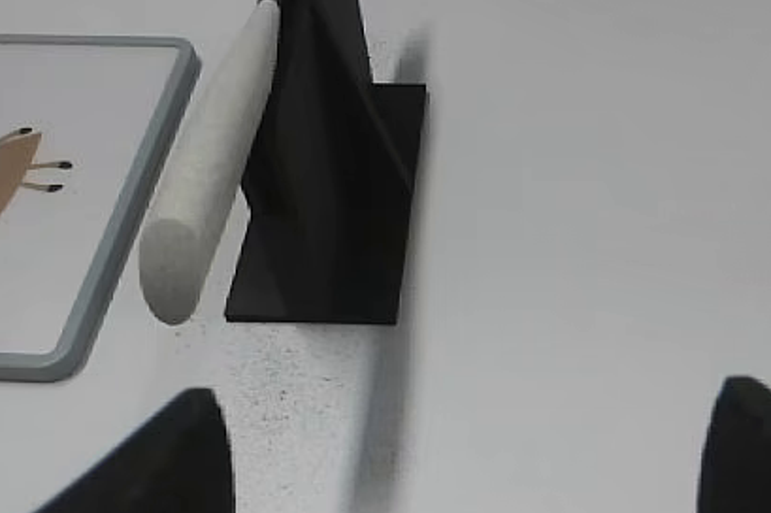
* **the handle at 213,161 width across:** 2.2 centimetres
* **the handle at 213,161 or the stand at 327,168 in front:** the handle
* **line length the stand at 327,168 to the handle at 213,161:** 12.1 centimetres
